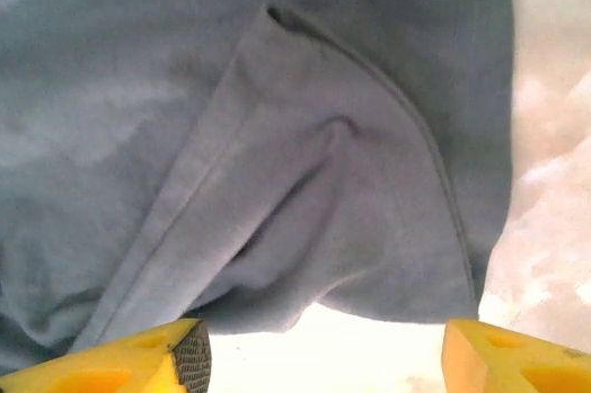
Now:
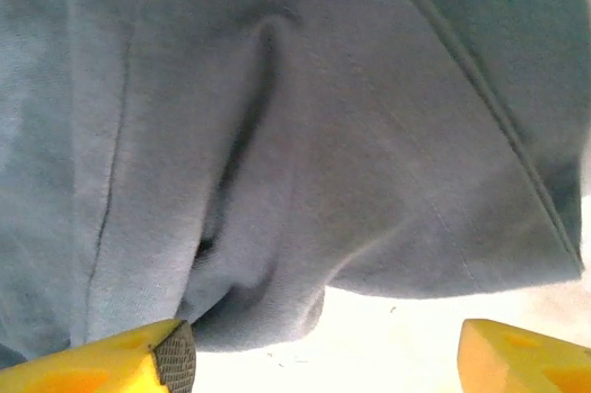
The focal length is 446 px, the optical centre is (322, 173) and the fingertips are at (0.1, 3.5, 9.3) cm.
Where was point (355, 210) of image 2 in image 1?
[356, 249]
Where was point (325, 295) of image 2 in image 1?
[312, 303]
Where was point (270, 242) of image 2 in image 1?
[287, 259]
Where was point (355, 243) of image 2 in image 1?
[352, 270]
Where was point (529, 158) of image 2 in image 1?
[464, 244]
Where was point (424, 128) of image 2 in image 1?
[412, 212]
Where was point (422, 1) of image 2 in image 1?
[431, 143]
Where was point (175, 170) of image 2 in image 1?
[244, 195]
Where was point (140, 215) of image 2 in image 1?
[208, 220]
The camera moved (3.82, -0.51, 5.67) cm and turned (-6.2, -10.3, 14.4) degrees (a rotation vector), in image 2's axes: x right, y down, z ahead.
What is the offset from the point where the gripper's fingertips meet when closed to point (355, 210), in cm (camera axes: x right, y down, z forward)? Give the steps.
Match in image 1: (356, 249)
Lens distortion: small
Corrected for the turn = (356, 249) rotated by (6.2, 10.3, -14.4) degrees = (449, 181)
Shift in x = 449 - 355 = 94 px
Pixels from centre = 449 - 322 = 127 px
Depth = (focal length × move right - pixels from centre × move ahead) / shift = (446 × 3.82 - 127 × 5.67) / 94 = (1703.72 - 720.09) / 94 = 983.63 / 94 = 10.5 cm
Right of the camera = (x - centre x) × depth / focal length = (355 - 322) × 10.5 / 446 = 0.8 cm
Down from the camera = (y - centre y) × depth / focal length = (210 - 173) × 10.5 / 446 = 0.9 cm
Offset = (right, down, depth) - fingertips = (0.8, 0.9, 10.5) - (0.1, 3.5, 9.3) = (0.7, -2.6, 1.2) cm
Between the fingers? no
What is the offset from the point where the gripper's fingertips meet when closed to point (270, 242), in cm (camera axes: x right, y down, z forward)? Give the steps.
Match in image 1: (287, 259)
Lens distortion: small
Corrected for the turn = (287, 259) rotated by (6.2, 10.3, -14.4) degrees = (383, 206)
Shift in x = 383 - 270 = 113 px
Pixels from centre = 383 - 322 = 61 px
Depth = (focal length × move right - pixels from centre × move ahead) / shift = (446 × 3.82 - 61 × 5.67) / 113 = (1703.72 - 345.87) / 113 = 1357.85 / 113 = 12.0 cm
Right of the camera = (x - centre x) × depth / focal length = (270 - 322) × 12.0 / 446 = -1.4 cm
Down from the camera = (y - centre y) × depth / focal length = (242 - 173) × 12.0 / 446 = 1.9 cm
Offset = (right, down, depth) - fingertips = (-1.4, 1.9, 12.0) - (0.1, 3.5, 9.3) = (-1.5, -1.6, 2.7) cm
Between the fingers? no
